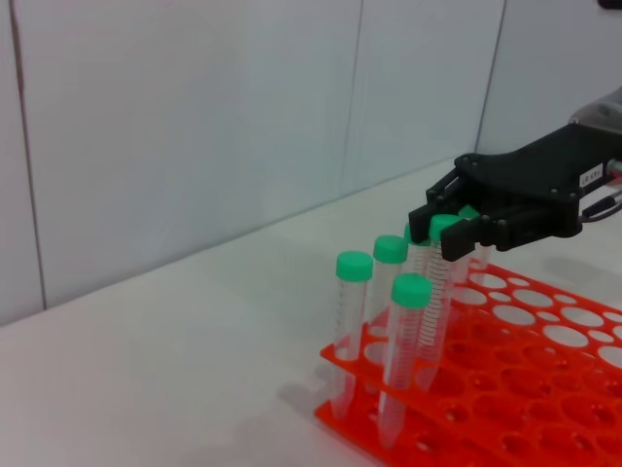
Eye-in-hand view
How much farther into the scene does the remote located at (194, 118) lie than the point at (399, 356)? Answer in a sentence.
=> This image doesn't seem to have a remote in it.
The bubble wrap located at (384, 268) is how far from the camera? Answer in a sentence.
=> I can't tell, because I don't see any bubble wrap.
Give a pixel on the rack, and its distance along the optical axis in centimetres.
=> (544, 337), 40.6 cm
